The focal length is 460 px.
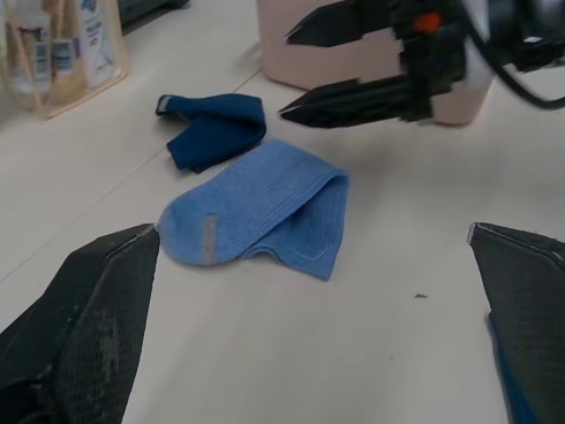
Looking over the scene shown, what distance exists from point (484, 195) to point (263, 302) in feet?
0.59

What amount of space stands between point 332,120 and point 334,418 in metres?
0.16

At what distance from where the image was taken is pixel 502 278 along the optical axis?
88 mm

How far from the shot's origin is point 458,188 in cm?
33.2

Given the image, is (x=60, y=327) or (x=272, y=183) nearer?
(x=60, y=327)

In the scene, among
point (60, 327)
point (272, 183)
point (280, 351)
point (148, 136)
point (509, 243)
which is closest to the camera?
point (60, 327)

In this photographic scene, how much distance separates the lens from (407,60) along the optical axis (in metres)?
0.24

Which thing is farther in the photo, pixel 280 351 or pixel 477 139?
pixel 477 139

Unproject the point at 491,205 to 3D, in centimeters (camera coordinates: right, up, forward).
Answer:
(14.5, 0.5, 31.8)

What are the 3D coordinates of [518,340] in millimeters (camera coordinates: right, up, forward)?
(43, -24, 85)

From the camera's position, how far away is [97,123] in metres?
0.41

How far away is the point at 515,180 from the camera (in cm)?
34.0

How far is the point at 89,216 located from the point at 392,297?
0.680 ft

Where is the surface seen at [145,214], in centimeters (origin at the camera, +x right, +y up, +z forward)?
(-9.4, -0.2, 31.3)

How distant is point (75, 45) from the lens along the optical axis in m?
0.41

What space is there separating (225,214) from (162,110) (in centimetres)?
13.7

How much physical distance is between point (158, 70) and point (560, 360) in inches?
18.93

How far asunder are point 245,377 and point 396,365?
0.07m

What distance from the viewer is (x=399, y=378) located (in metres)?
0.22

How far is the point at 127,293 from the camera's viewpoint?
0.262 ft

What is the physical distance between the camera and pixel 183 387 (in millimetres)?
218

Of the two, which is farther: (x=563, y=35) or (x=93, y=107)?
(x=93, y=107)

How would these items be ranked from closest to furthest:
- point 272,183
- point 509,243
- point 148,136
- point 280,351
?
point 509,243 → point 280,351 → point 272,183 → point 148,136
